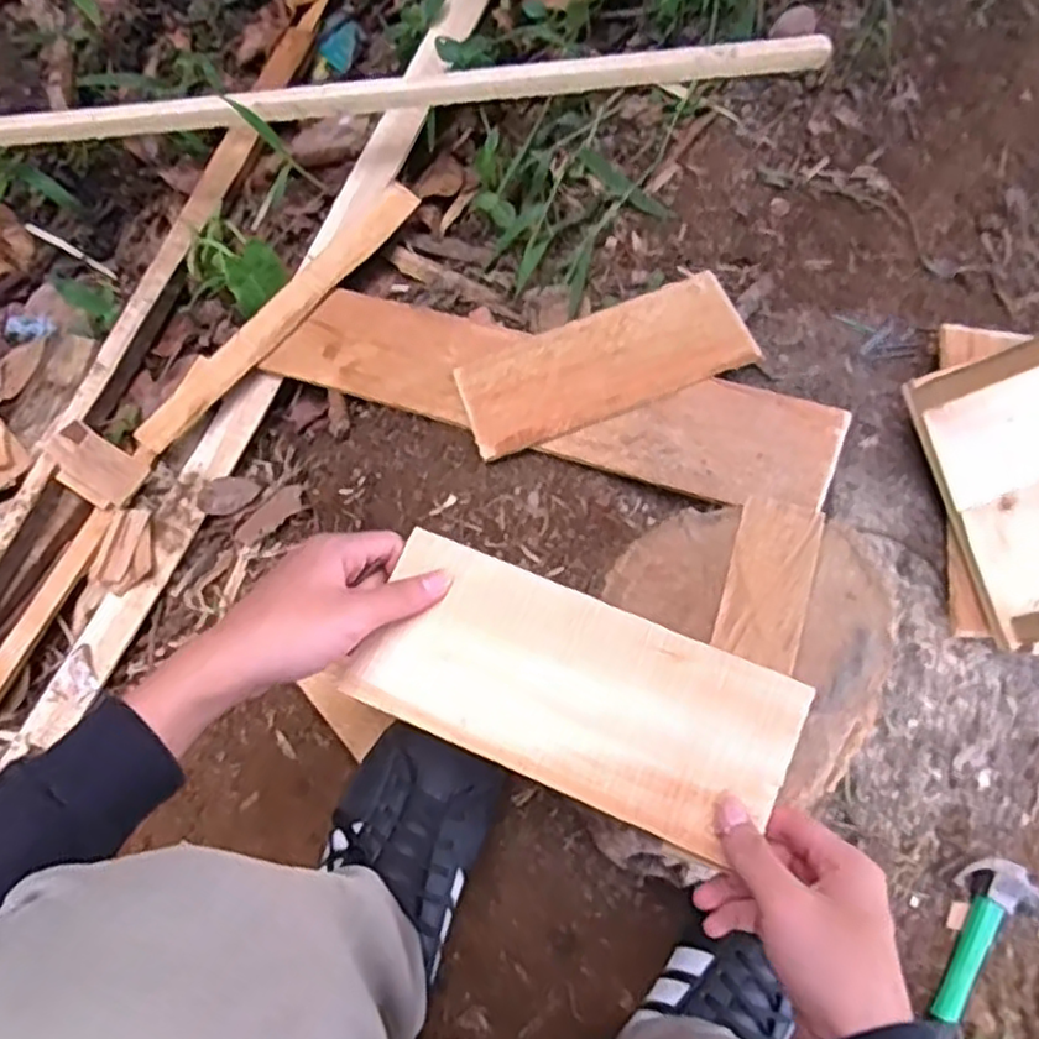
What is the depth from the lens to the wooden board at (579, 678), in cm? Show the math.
Edges: (394, 574), (790, 759)
True size across the line of sight ≈ 24.5 cm
Apparent size = √((790 - 394)² + (759 - 574)²) = 437 px
Focal length ≈ 850 px
Distance from the camera = focal length × true size / apparent size = 850 × 24.5 / 437 = 47.7 cm
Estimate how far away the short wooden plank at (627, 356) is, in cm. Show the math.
Edges: (467, 416), (739, 313)
True size across the line of sight ≈ 24.9 cm
Apparent size = √((739 - 467)² + (416 - 313)²) = 291 px
Distance from the camera = focal length × true size / apparent size = 850 × 24.9 / 291 = 72.7 cm
